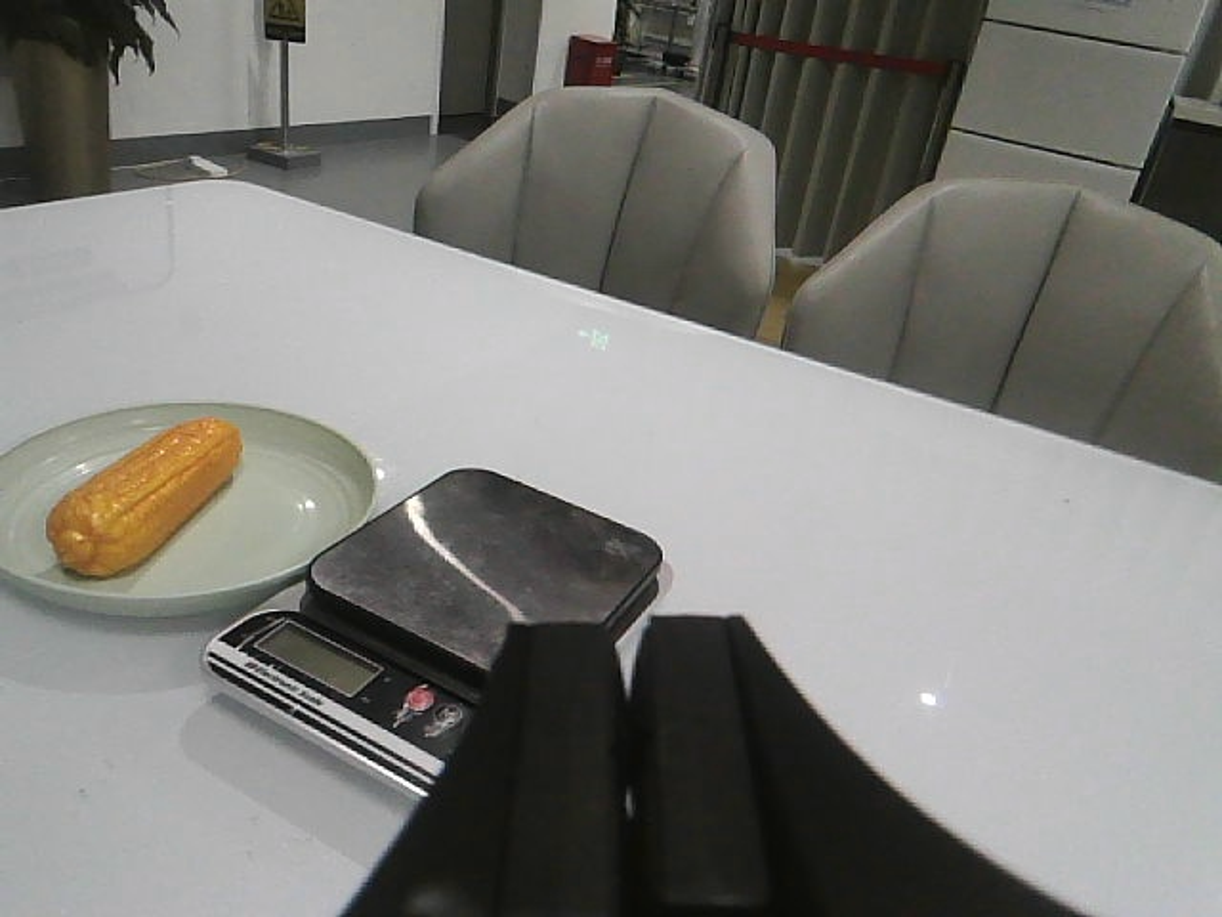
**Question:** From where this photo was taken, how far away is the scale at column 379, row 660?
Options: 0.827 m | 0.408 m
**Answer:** 0.408 m

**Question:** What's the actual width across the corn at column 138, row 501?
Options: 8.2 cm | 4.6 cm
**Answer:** 4.6 cm

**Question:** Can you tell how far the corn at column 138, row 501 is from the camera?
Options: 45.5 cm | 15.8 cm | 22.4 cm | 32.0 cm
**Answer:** 45.5 cm

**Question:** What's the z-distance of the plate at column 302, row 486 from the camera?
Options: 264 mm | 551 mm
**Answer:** 551 mm

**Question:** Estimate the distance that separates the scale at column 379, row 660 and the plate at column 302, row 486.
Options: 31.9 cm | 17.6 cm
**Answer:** 17.6 cm

